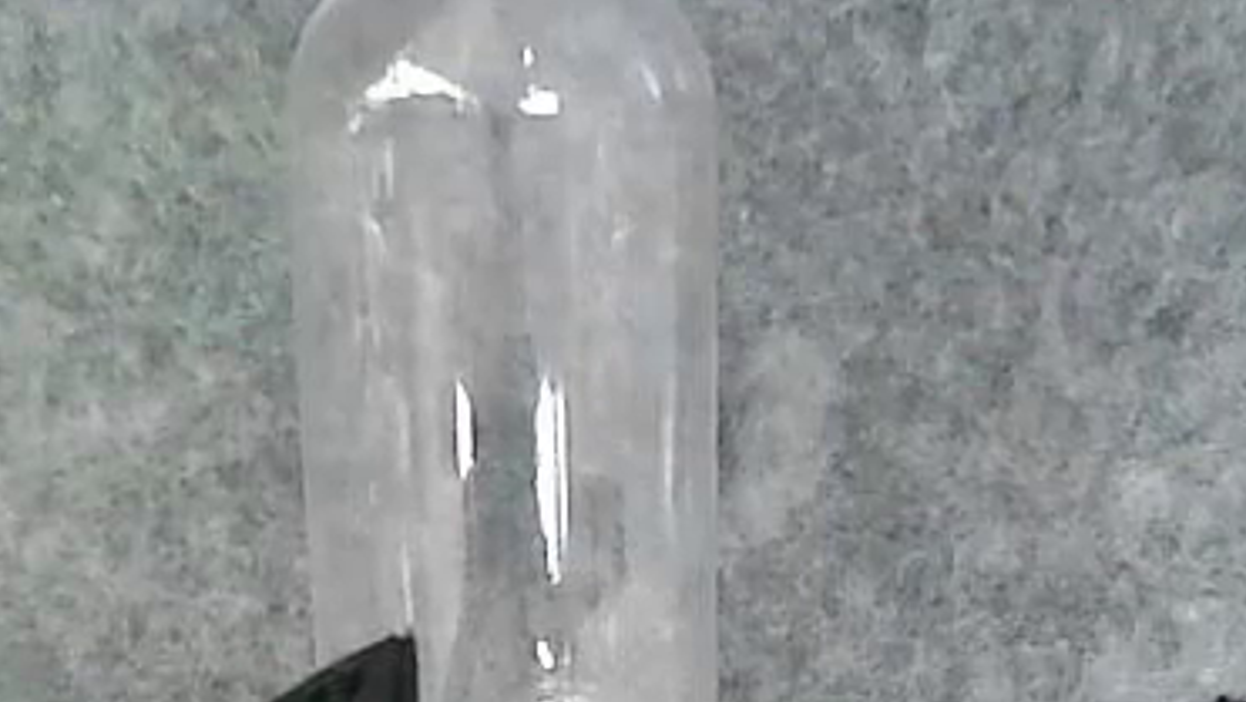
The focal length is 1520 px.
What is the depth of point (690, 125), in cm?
17.3
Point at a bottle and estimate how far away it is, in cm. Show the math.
Position in the image: (502, 92)
Opposite edges: (300, 352), (713, 352)
Size in pixels = 713 - 300 = 413 px
Physical size ≈ 4.8 cm
Depth = focal length * physical size / size in pixels = 1520 * 4.8 / 413 = 17.7 cm
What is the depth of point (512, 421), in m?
0.17
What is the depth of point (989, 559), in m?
0.19
